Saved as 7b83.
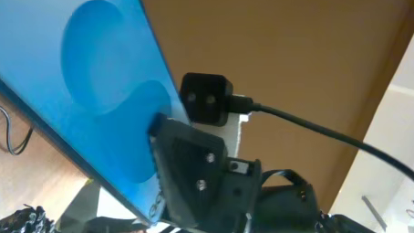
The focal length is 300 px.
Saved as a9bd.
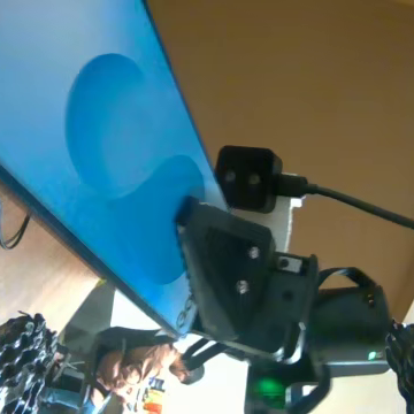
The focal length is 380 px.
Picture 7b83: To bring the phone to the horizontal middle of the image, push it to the right.
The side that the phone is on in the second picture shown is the left.
